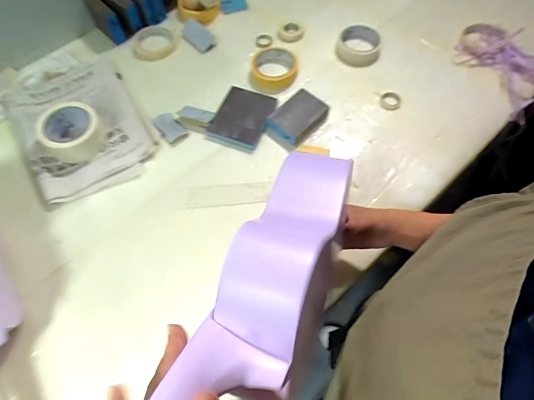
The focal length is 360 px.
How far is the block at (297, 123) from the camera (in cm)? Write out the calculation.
Edge pixels: (273, 140), (318, 98)
Real span ≈ 11.1 cm
Span in pixels = √((318 - 273)² + (140 - 98)²) = 62 px
Depth = focal length · real span / span in pixels = 360 · 11.1 / 62 = 64.5 cm
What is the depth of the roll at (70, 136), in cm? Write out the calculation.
Edge pixels: (35, 132), (105, 132)
Real span ≈ 12.5 cm
Span in pixels = 105 - 35 = 70 px
Depth = focal length · real span / span in pixels = 360 · 12.5 / 70 = 64.3 cm
